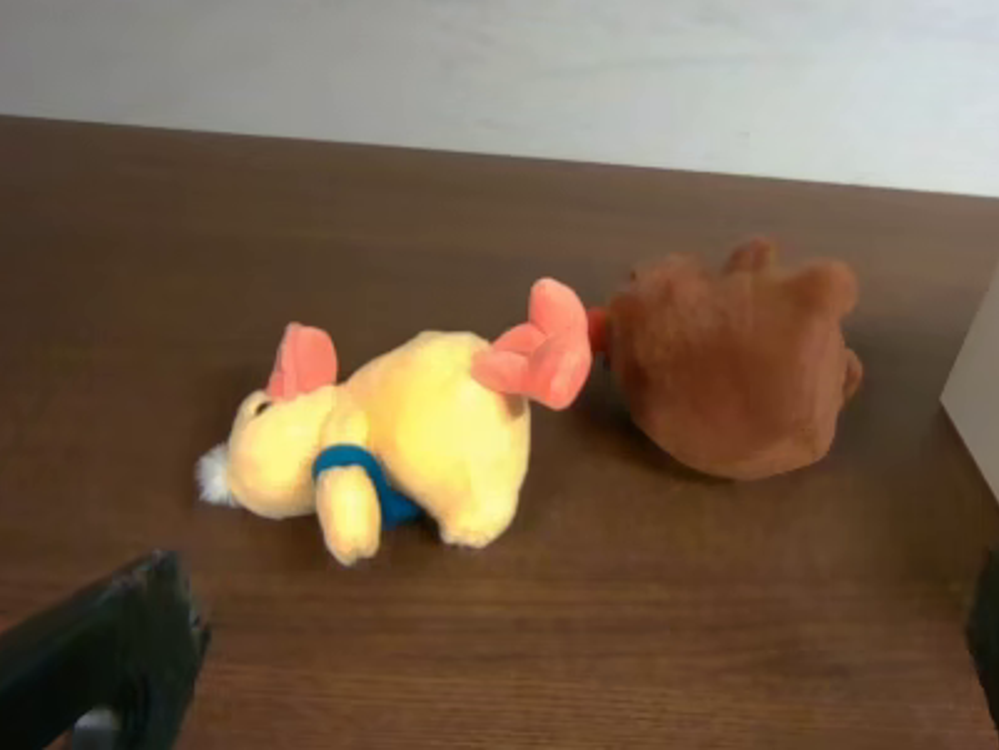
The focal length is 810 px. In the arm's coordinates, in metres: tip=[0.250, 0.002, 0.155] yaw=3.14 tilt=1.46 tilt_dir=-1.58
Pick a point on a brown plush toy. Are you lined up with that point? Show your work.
Brown plush toy: at (736, 367)
Spot straight below the gripper: below the picture
Gap right in the picture ≈ 0.069 m
Gap up in the picture ≈ 0.198 m
Picture right, in the arm's axes = (cos(yaw), sin(yaw)) = (cos(3.14), sin(3.14)) = (-1.000, 0.002)
Picture up, in the arm's axes = (-sin(yaw), cos(yaw)) = (-0.002, -1.000)
Move = gap right · picture right + gap up · picture up = 0.069 · (-1.000, 0.002) + 0.198 · (-0.002, -1.000) = (-0.069, -0.198) m
Target = tip + move = (0.250, 0.002) + (-0.069, -0.198) = (0.181, -0.196) m
Distance to move = √((-0.069)² + (-0.198)²) = 0.210 m
Lined up (within 0.02 m)? 0.210 ≥ 0.02, so no
